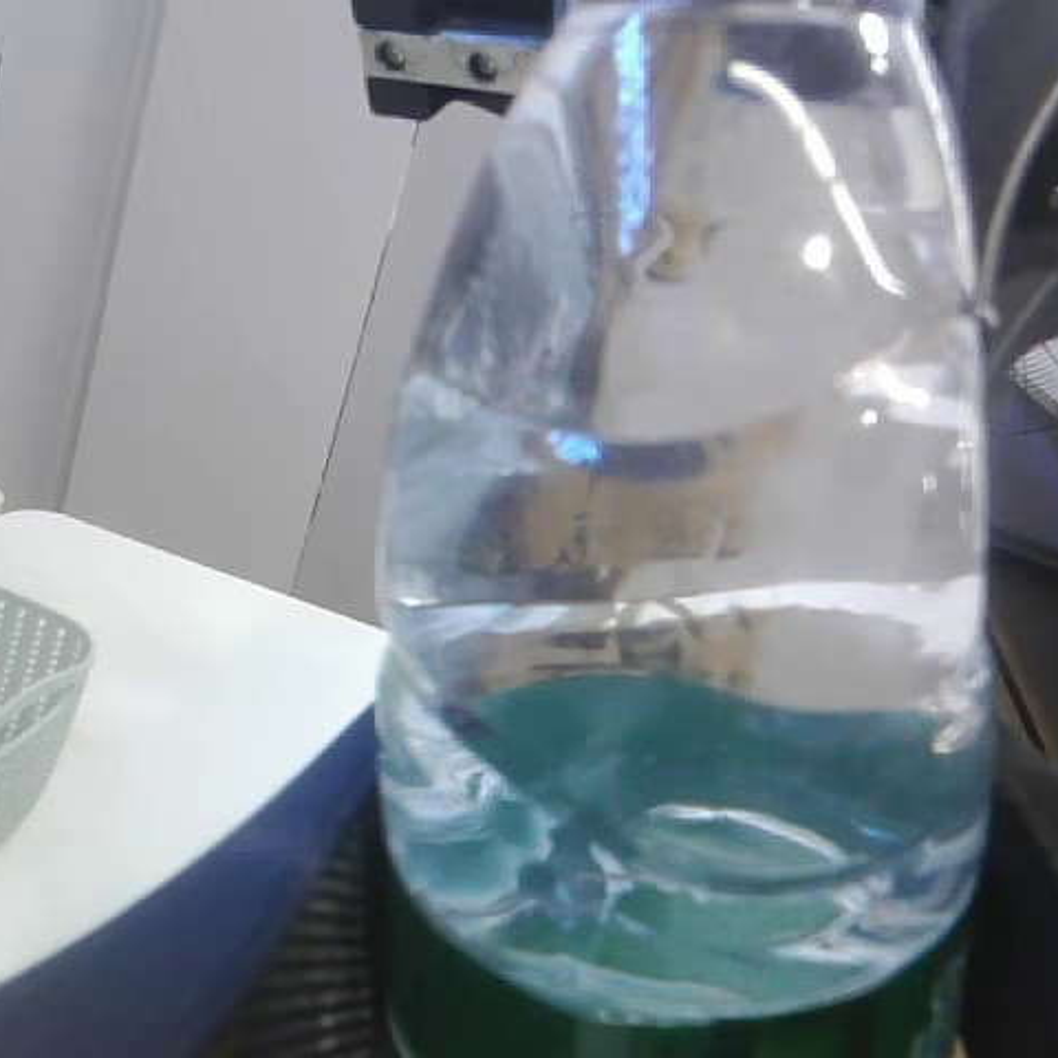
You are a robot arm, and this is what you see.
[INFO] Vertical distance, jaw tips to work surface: 32.4 centimetres
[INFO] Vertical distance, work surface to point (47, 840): 0.0 centimetres
